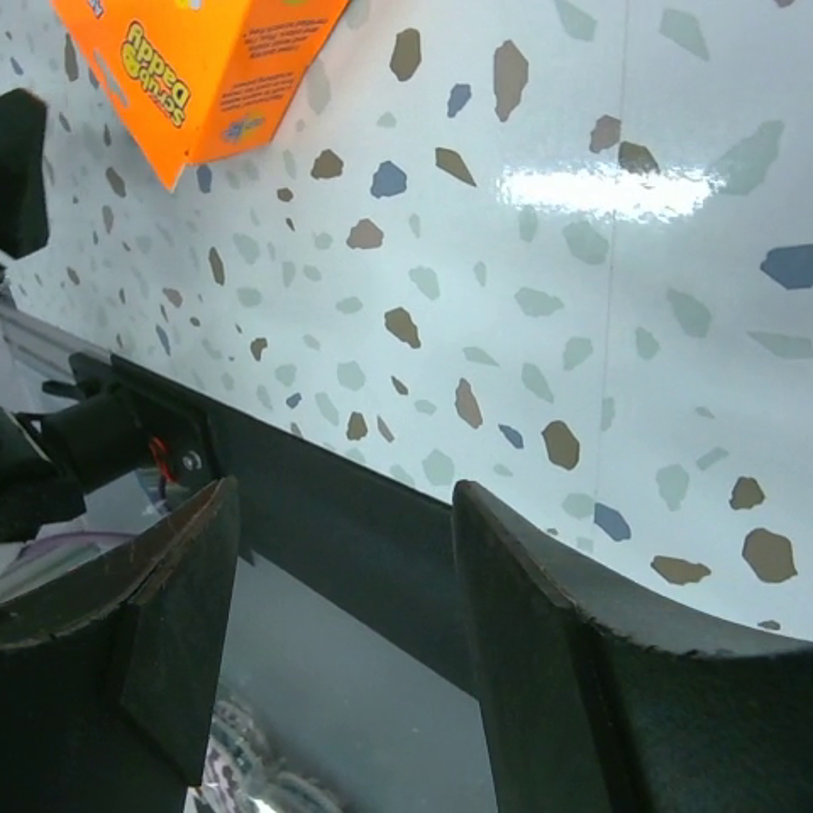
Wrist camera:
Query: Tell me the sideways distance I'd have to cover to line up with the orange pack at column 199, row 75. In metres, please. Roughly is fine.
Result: Looks like 0.05 metres left.
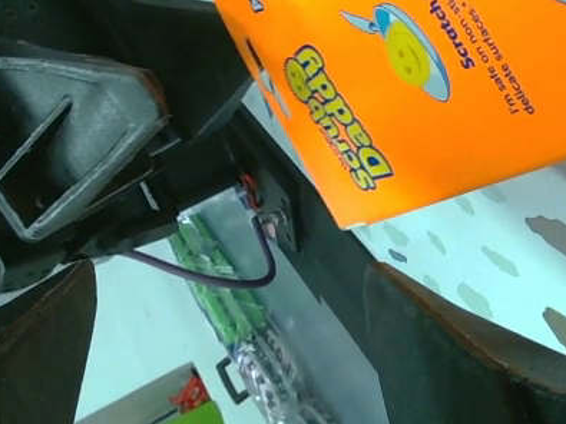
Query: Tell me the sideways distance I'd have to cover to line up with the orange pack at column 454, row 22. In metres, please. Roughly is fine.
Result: Looks like 0.04 metres right.
